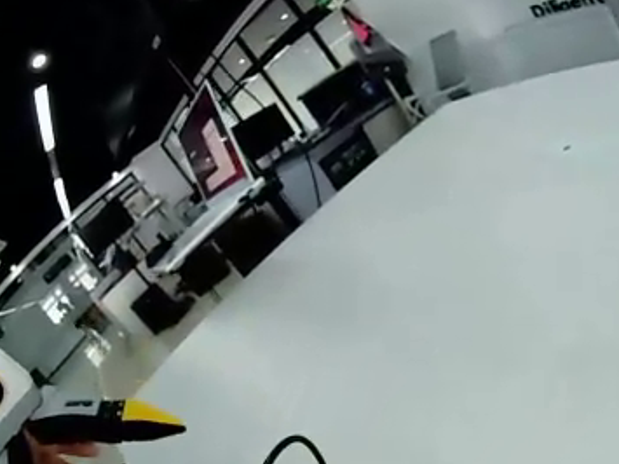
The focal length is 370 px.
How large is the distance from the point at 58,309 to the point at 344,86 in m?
4.464

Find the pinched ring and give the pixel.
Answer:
(293, 461)

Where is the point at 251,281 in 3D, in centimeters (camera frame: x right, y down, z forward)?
(-9.7, 8.2, 60.9)

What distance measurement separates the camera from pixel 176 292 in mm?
3736

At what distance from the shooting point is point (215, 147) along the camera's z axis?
2.560 feet

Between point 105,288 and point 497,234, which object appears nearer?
point 497,234

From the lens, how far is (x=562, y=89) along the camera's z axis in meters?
0.596

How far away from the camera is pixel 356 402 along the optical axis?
0.234m

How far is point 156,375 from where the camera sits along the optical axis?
507 millimetres

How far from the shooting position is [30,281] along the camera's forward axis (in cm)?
405.2

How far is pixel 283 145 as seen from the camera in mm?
2862

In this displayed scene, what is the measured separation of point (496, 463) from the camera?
0.137m

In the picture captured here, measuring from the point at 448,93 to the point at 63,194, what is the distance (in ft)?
15.514

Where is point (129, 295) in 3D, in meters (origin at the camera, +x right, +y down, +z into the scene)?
(-1.871, 0.592, 3.469)

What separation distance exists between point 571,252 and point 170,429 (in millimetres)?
323

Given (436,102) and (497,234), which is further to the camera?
(436,102)

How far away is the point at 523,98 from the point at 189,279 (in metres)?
3.491

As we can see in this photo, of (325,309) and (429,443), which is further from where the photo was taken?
(325,309)
